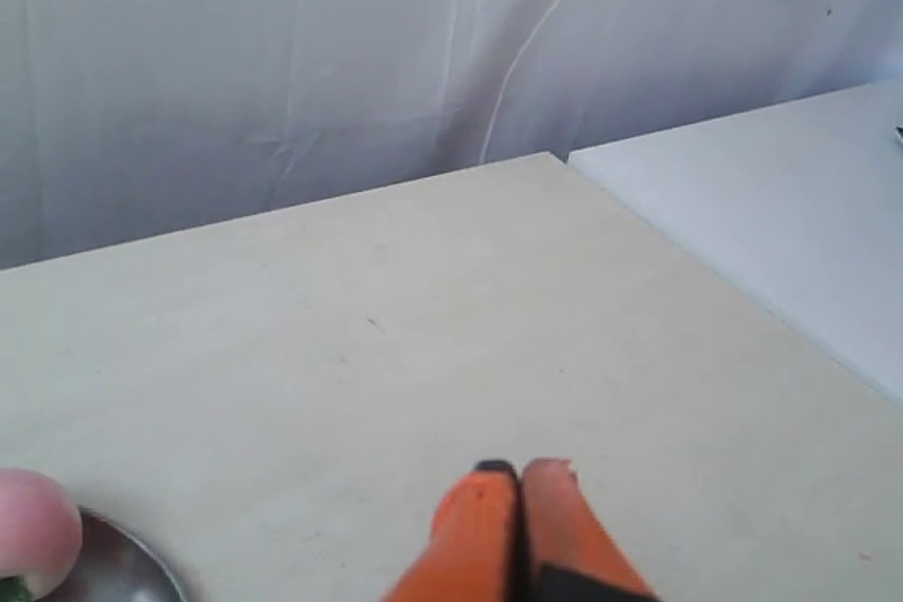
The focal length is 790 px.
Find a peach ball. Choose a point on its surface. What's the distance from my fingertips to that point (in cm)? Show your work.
Where the fingertips would meet: at (525, 516), depth ≈ 12.0 cm
Peach ball: at (33, 528), depth ≈ 43.8 cm
Forward = object depth - fingertip depth = 43.8 - 12.0 = 31.8 cm
Right of the fingertips ≈ -26.4 cm
Down from the fingertips ≈ 9.0 cm
Distance = √(forward² + right² + down²) = √(31.8² + (-26.4)² + 9.0²) = 42.3 cm
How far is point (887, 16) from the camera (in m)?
1.75
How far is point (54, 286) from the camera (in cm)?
67.0
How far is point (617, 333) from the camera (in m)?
0.84
